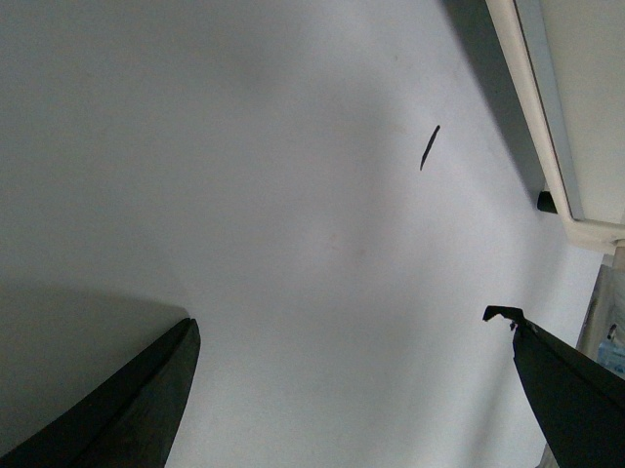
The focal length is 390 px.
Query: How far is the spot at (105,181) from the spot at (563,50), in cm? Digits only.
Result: 14.7
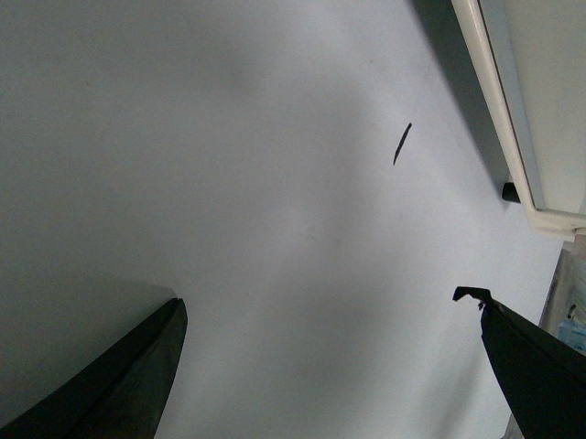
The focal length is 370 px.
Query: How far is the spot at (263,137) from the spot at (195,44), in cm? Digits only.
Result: 3.2
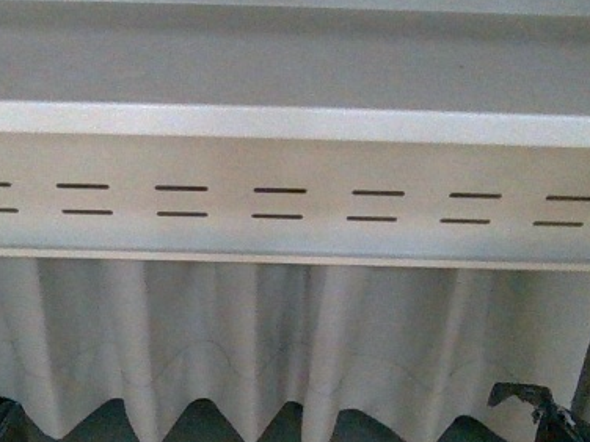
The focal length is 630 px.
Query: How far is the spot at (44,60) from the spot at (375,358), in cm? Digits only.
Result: 54.0
